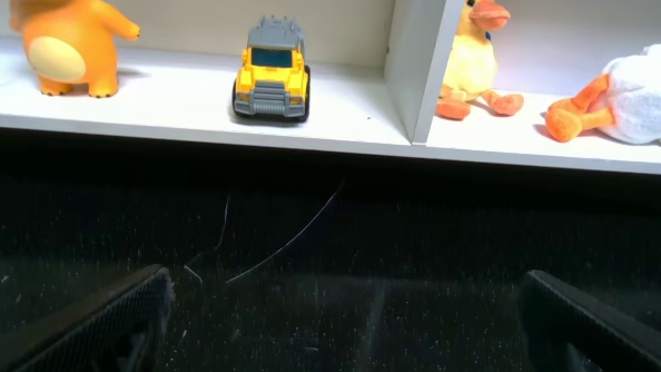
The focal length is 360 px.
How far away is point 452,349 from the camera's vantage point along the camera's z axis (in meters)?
0.257

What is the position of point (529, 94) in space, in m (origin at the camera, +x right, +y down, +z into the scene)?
(0.235, -0.109, 0.429)

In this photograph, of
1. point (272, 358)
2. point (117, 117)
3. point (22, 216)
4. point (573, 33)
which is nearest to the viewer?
point (272, 358)

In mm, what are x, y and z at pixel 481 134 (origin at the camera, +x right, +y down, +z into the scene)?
(142, -49, 341)

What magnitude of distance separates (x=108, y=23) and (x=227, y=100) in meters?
0.114

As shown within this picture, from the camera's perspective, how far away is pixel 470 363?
25.0 centimetres

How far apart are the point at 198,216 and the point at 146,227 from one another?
4.6 centimetres

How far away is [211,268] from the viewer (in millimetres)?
292

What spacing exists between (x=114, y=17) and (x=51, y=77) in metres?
0.072

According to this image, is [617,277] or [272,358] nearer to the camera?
[272,358]

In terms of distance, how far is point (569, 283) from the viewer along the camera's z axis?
322mm

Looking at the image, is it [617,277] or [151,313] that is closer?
[151,313]

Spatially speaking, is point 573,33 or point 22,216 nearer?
point 22,216

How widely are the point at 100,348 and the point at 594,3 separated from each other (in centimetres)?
49.5

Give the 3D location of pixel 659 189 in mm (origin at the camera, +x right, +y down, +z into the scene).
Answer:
(431, 5, 479)

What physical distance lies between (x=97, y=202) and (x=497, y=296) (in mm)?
375

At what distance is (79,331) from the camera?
6.8 centimetres

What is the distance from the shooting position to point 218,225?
0.336 metres

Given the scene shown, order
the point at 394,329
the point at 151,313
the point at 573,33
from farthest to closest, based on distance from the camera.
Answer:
the point at 573,33 → the point at 394,329 → the point at 151,313

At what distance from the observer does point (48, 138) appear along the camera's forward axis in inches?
16.01

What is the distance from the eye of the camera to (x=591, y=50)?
0.403m

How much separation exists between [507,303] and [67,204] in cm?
40.5

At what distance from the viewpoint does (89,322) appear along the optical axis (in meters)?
0.071
